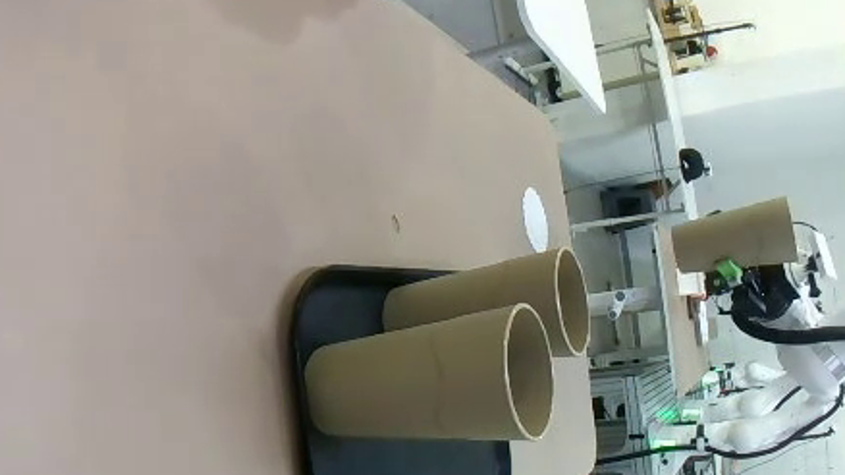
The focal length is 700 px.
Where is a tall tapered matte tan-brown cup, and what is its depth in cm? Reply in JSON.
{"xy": [469, 377], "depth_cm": 41.0}
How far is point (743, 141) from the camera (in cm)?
447.4
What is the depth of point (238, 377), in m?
0.424
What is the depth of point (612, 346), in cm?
361.7
